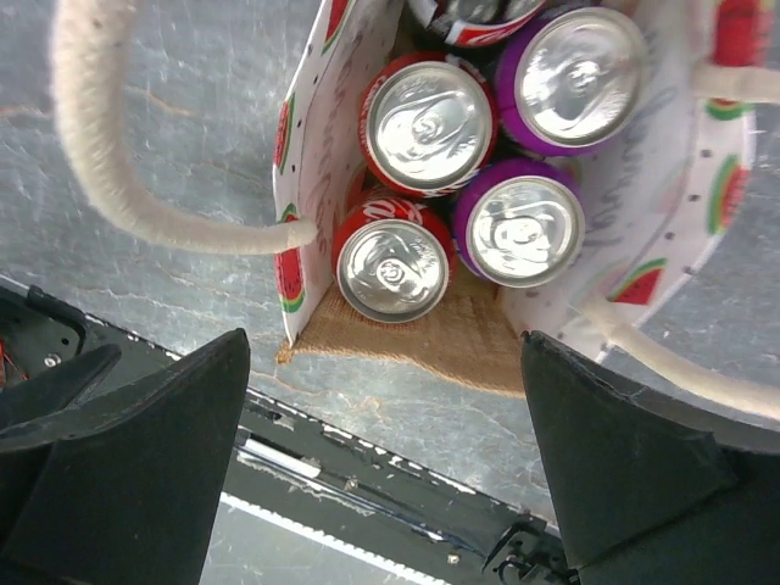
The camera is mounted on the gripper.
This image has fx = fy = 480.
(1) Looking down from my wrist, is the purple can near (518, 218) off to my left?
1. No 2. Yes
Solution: 1
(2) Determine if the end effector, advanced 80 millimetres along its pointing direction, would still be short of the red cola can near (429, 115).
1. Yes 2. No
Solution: 1
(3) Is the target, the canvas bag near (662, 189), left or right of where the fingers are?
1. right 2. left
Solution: 1
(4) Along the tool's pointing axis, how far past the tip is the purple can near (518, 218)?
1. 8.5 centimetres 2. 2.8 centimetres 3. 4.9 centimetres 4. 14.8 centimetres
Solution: 1
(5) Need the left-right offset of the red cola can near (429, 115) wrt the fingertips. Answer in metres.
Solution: right 0.019 metres
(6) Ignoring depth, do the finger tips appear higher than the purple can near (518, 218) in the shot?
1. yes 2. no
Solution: 2
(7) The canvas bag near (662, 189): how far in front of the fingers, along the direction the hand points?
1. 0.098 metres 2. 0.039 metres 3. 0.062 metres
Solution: 1
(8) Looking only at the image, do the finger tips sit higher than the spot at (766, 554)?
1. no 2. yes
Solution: 2
